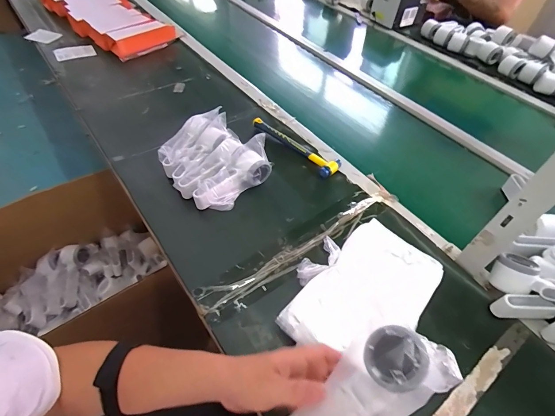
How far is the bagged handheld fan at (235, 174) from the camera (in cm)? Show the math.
Opposite edges: (194, 201), (265, 135)
Physical size across the line of sight ≈ 19.5 cm
Apparent size = √((265 − 194)² + (201 − 135)²) = 97 px
Focal length ≈ 320 px
Depth = focal length × physical size / apparent size = 320 × 19.5 / 97 = 64.3 cm
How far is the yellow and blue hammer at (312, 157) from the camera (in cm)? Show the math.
Opposite edges: (252, 123), (339, 168)
Physical size across the line of sight ≈ 23.1 cm
Apparent size = √((339 − 252)² + (168 − 123)²) = 98 px
Depth = focal length × physical size / apparent size = 320 × 23.1 / 98 = 75.4 cm
